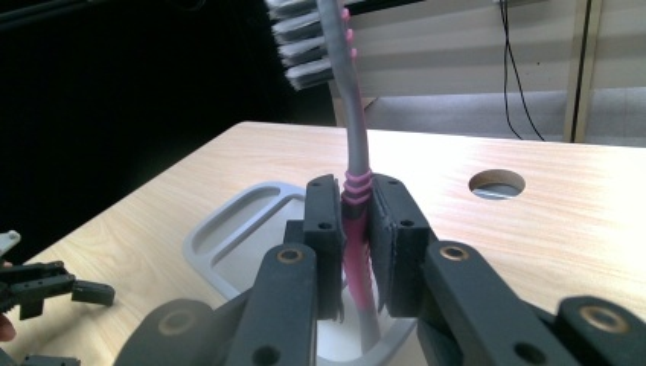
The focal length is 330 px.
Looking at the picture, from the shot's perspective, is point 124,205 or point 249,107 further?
point 249,107

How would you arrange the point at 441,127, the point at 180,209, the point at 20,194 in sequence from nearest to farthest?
the point at 180,209
the point at 20,194
the point at 441,127

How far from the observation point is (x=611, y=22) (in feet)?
3.440

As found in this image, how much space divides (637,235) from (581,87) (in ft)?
4.085

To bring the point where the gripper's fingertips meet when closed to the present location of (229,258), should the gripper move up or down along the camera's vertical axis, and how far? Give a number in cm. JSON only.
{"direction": "down", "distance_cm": 3.7}

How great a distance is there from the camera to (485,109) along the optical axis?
1798mm

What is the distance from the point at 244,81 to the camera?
161.2 cm

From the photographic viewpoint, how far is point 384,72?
1.614 metres

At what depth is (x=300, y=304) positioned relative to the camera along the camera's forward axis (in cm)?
5.6

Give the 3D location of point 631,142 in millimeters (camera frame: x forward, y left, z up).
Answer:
(1208, -1136, 146)

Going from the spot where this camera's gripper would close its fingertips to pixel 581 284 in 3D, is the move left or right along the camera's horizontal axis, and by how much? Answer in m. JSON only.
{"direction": "right", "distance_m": 0.167}

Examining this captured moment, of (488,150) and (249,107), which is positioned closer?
(488,150)

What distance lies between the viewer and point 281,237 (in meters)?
0.216

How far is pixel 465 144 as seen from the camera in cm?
40.1

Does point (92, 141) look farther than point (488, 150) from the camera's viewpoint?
Yes

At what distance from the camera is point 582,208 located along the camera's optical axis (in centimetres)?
27.3

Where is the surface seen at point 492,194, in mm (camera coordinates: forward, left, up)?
(336, -174, -12)

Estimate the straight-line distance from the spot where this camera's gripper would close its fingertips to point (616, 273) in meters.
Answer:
0.226

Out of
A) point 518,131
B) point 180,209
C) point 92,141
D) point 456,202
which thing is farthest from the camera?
point 518,131

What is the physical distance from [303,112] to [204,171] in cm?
95.7

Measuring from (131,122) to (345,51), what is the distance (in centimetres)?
139.5

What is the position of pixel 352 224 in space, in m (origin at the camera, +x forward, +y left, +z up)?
(0.099, -0.009, -0.013)

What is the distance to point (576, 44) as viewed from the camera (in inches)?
43.96

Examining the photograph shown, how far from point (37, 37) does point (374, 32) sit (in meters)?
1.251

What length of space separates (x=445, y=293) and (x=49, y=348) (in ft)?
1.420

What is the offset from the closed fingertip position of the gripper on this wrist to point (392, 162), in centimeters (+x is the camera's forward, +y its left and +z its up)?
(30.5, -7.9, 3.2)

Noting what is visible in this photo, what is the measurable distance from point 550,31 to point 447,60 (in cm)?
36.8
